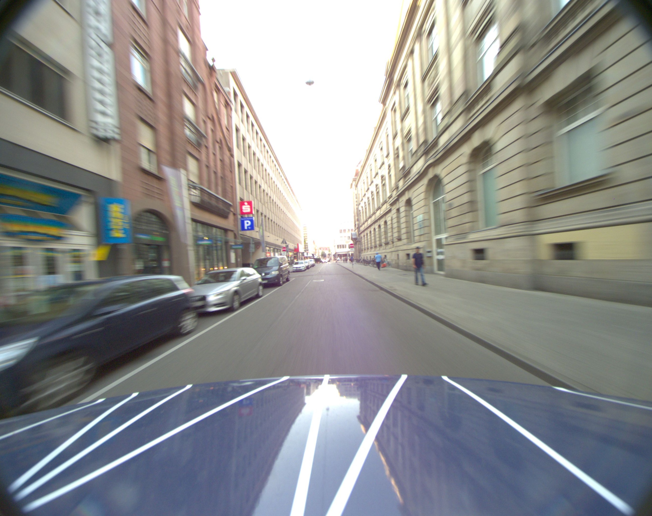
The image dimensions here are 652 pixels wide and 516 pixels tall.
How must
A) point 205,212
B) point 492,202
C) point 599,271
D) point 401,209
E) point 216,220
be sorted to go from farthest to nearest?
1. point 401,209
2. point 216,220
3. point 205,212
4. point 492,202
5. point 599,271

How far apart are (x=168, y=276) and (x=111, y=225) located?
4.45 metres

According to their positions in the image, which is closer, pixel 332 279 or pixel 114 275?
pixel 114 275

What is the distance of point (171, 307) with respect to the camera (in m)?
4.81

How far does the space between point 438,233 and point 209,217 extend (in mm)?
14909

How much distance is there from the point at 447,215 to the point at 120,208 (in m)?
14.3

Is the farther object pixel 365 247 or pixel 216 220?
pixel 365 247

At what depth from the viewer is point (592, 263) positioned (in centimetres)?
563

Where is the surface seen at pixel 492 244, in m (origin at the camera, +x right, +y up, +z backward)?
(6.24, 0.62, -8.67)

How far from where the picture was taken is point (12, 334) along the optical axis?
9.41ft

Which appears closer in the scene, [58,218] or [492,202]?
[58,218]

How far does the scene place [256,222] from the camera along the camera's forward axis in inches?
1019

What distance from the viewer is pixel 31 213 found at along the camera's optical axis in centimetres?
676

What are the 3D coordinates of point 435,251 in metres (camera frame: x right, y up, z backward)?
(7.05, 0.58, -14.90)

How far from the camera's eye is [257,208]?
26775mm

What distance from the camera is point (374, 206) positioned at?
112ft

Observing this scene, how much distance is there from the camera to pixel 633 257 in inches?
192

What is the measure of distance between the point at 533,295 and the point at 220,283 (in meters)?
10.9

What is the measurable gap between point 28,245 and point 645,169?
1481cm

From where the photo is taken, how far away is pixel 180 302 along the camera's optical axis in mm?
5155

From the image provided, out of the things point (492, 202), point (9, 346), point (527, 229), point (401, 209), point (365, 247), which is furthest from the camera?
point (365, 247)

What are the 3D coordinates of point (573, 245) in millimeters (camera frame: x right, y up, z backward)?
(6496, 412, -6037)

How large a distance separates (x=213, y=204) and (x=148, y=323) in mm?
12536
